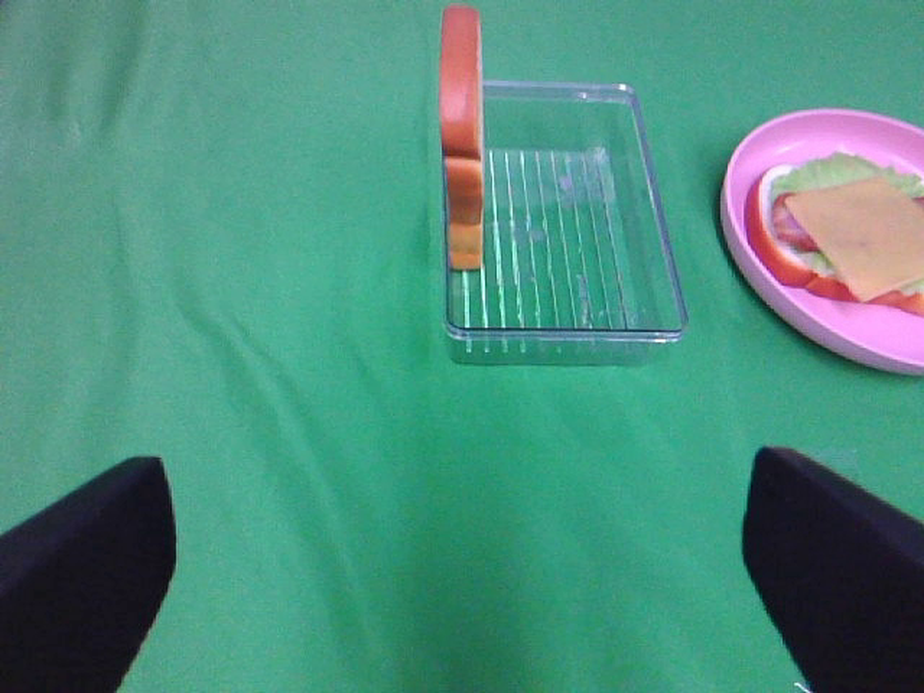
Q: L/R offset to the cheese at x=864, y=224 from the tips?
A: right 261 millimeters
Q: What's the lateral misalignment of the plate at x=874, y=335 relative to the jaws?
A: right 260 millimeters
